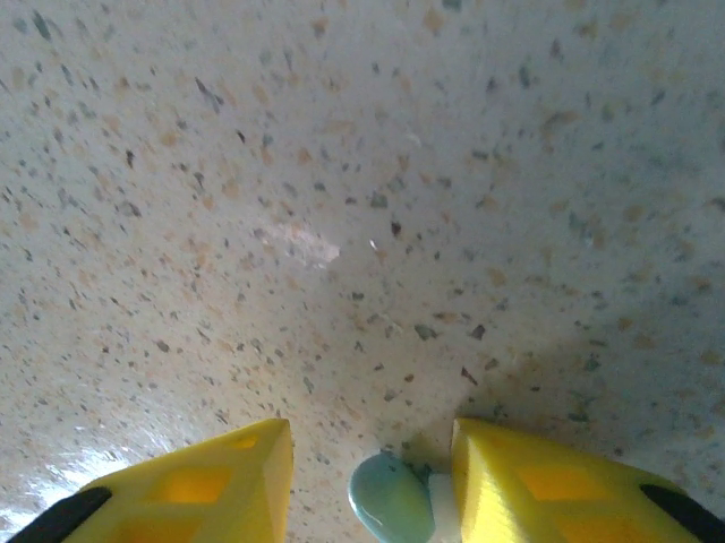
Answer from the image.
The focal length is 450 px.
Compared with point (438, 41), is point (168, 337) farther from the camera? yes
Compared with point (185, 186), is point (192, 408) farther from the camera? yes
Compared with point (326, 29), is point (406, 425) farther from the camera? yes
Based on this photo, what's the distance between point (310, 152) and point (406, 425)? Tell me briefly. The straight-line distance between point (310, 152) and point (406, 425) is 6.0 centimeters.
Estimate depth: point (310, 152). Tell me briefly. Point (310, 152) is at a depth of 7.8 centimeters.
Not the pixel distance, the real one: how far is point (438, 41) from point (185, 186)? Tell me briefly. The straight-line distance between point (438, 41) and point (185, 186) is 5.7 centimeters.
